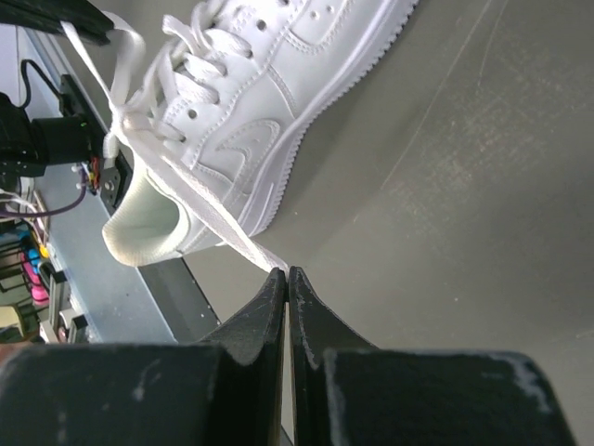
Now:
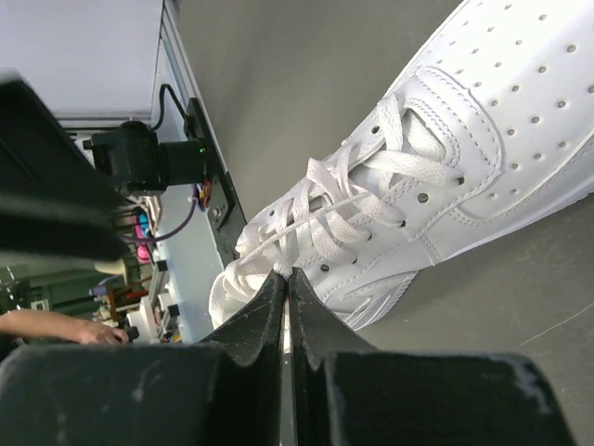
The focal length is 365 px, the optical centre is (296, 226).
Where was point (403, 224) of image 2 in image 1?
[250, 54]
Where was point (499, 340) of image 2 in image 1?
[364, 191]
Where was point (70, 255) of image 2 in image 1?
out of view
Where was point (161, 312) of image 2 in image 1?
[67, 330]
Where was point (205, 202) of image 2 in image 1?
[95, 182]
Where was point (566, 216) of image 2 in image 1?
[387, 61]
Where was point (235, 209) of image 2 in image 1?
[128, 177]
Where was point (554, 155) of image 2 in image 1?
out of view
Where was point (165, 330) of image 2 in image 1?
hidden
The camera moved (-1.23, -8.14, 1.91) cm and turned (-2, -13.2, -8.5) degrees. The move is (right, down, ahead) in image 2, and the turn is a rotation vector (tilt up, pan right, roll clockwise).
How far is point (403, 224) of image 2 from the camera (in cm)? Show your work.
Same point in image 1: (250, 54)
Lens distortion: small
With the camera's turn undone = (250, 54) rotated by (2, 13.2, 8.5) degrees = (362, 38)
Disparity in y = 38 − 224 = -186 px
Pixels from centre = 38 − 226 = -188 px
Depth = (focal length × move down − pixels from centre × move ahead) ÷ disparity = (365 × (-8.14) − (-188) × 1.91) ÷ (-186) = (-2971.1 − (-359.08)) ÷ (-186) = -2612.02 ÷ (-186) = 14.0 cm
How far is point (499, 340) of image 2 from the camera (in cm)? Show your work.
Same point in image 1: (364, 191)
Lens distortion: small
With the camera's turn undone = (364, 191) rotated by (2, 13.2, 8.5) degrees = (463, 193)
Disparity in y = 193 − 340 = -147 px
Pixels from centre = 193 − 226 = -33 px
Depth = (focal length × move down − pixels from centre × move ahead) ÷ disparity = (365 × (-8.14) − (-33) × 1.91) ÷ (-147) = (-2971.1 − (-63.03)) ÷ (-147) = -2908.07 ÷ (-147) = 19.8 cm
